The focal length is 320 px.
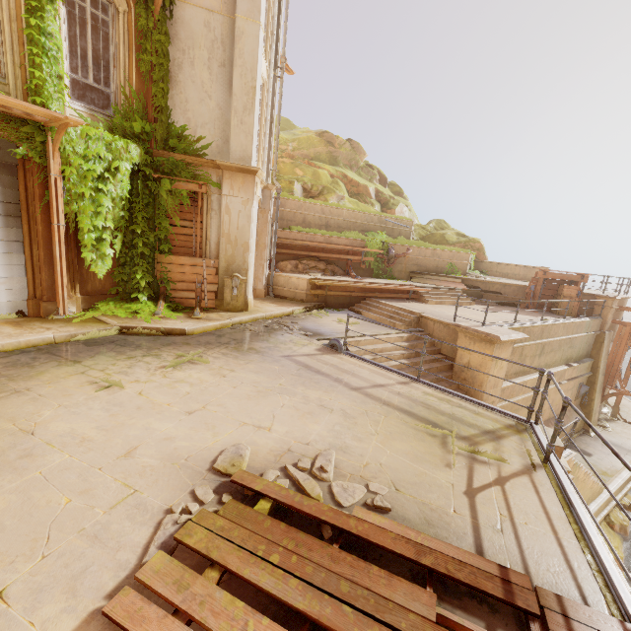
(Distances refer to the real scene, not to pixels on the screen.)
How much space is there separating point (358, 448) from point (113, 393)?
3.86m

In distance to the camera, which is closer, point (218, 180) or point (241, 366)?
point (241, 366)

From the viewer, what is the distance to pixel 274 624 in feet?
6.96

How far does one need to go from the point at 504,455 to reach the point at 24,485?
5762 millimetres

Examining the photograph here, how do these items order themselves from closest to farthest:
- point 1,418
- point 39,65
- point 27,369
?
1. point 1,418
2. point 27,369
3. point 39,65

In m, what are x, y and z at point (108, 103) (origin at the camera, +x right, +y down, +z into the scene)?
(-8.48, -8.72, 12.95)

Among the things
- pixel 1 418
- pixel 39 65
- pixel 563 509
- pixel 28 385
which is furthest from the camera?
pixel 39 65

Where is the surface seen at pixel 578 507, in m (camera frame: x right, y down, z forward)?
(3.00, 2.19, 3.60)

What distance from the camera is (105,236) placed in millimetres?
8172

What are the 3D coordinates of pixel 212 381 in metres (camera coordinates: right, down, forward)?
(-1.88, 1.20, 5.76)

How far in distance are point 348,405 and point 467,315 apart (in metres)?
9.19

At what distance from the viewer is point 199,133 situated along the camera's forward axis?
9336mm

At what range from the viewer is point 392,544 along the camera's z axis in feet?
9.18

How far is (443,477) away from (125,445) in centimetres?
392

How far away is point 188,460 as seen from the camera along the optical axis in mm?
3703

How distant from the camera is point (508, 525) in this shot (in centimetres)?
330

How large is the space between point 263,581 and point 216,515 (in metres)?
0.75

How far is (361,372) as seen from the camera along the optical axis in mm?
6973

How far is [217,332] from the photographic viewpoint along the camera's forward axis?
8.59m

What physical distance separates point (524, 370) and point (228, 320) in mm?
11258

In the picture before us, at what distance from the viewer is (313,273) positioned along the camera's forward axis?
14.7 metres

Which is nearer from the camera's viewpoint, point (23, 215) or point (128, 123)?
point (23, 215)

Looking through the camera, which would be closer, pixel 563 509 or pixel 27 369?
pixel 563 509
